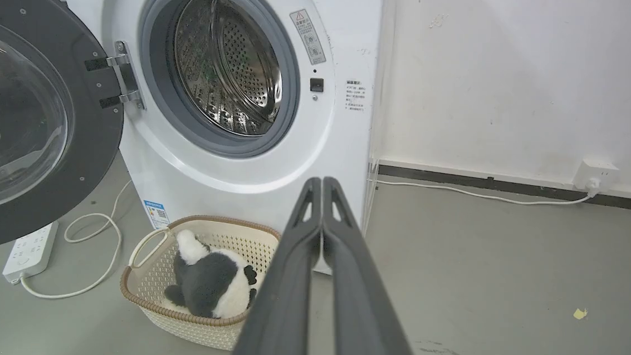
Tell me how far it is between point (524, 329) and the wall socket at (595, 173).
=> 60.1 centimeters
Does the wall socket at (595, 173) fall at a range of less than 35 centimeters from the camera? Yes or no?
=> No
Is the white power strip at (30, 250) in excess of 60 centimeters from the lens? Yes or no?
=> Yes
